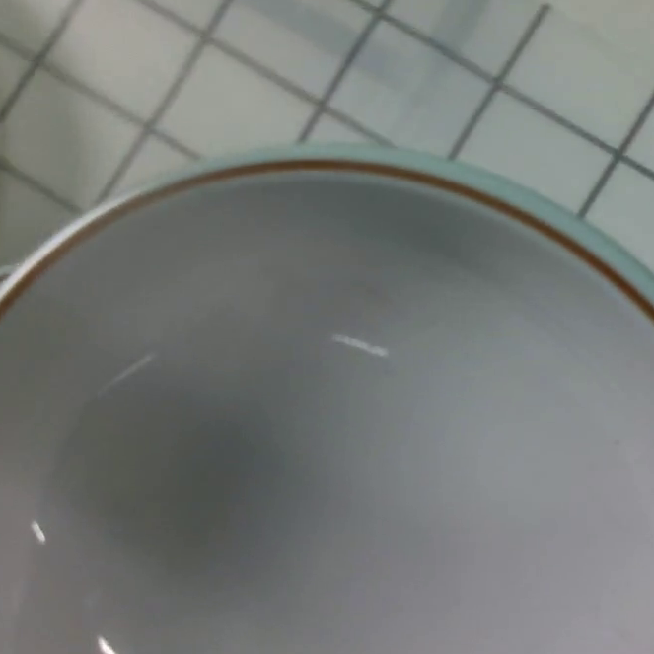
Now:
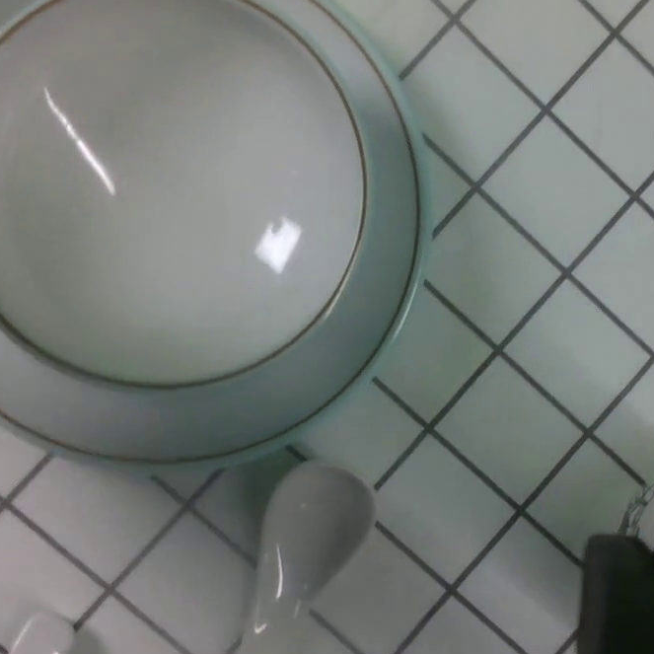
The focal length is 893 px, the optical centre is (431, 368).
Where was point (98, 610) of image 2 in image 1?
out of view
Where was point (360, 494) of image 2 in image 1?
out of view
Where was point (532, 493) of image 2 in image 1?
out of view
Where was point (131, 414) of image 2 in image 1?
out of view
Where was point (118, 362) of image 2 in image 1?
out of view
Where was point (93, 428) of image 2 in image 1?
out of view
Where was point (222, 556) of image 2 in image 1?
out of view
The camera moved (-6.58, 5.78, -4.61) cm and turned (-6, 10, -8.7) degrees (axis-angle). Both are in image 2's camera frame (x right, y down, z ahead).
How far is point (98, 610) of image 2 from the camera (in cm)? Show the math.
Match in image 1: out of view, so can't triangulate
Depth by eye ≈ 32.0 cm
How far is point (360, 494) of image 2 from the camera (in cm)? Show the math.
Match in image 1: out of view, so can't triangulate
Depth by eye ≈ 30.5 cm
